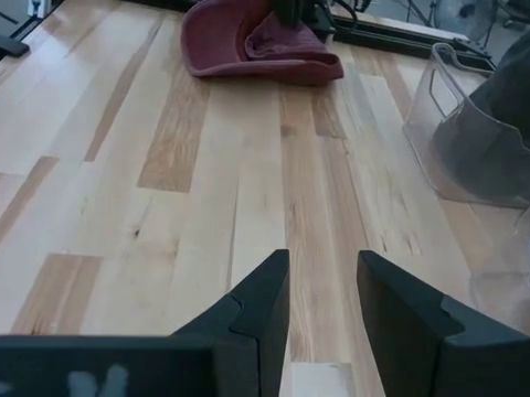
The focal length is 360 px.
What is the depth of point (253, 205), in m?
0.331
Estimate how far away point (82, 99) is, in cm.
38.0
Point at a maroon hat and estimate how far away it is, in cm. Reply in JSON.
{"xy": [239, 43], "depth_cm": 50.4}
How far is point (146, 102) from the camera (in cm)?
40.1
